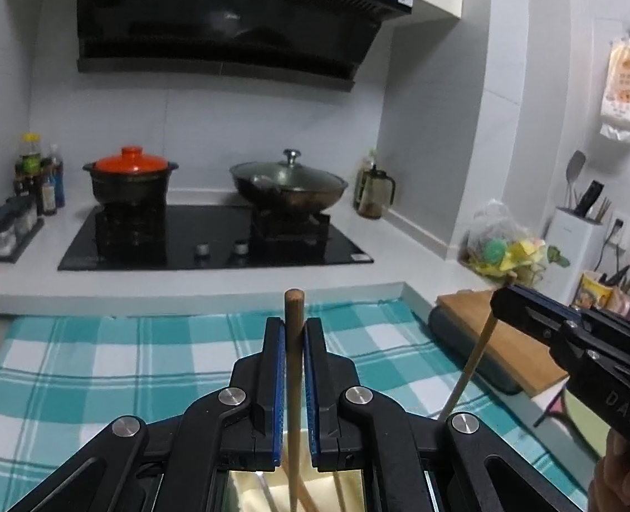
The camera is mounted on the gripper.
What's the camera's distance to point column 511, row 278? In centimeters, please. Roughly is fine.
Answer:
It's roughly 85 centimeters from the lens.
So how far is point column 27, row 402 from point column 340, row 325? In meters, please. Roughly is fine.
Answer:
About 0.60 meters, straight-line.
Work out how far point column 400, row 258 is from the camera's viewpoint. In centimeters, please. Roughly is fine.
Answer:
Somewhere near 93 centimeters.
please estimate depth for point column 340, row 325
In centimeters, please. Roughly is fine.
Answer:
Maybe 70 centimeters.
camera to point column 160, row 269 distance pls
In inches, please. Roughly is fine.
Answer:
Looks like 26 inches.
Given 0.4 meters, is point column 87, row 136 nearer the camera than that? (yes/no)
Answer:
no
